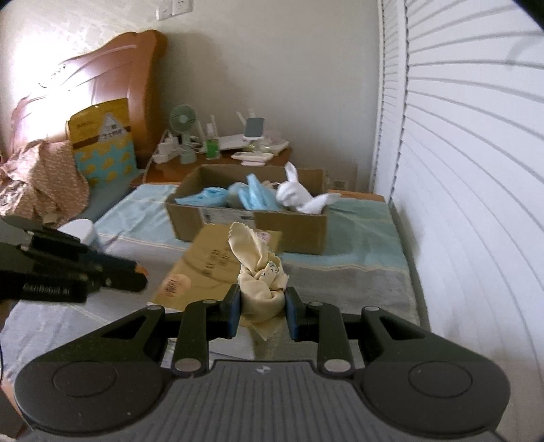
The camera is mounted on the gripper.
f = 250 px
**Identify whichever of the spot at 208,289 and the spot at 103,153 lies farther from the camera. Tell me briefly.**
Looks like the spot at 103,153.

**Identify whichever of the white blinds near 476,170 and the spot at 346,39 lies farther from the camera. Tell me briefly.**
Looks like the spot at 346,39.

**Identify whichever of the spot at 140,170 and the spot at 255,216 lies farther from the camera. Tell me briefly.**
Looks like the spot at 140,170.

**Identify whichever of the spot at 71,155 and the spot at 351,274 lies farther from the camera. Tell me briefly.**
Looks like the spot at 71,155.

